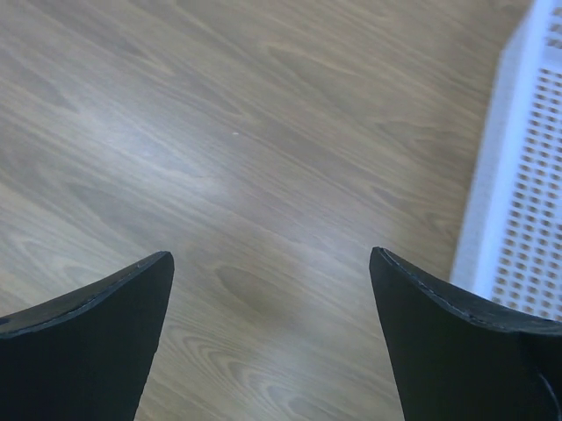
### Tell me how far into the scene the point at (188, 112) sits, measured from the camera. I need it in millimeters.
333 millimeters

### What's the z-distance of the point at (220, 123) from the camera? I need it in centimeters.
33.4 centimeters

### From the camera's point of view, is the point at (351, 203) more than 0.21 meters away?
yes

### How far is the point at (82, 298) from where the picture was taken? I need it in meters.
0.092 meters

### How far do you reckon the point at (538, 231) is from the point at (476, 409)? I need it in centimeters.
33.6 centimeters

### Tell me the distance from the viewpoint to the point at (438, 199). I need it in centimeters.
33.6 centimeters

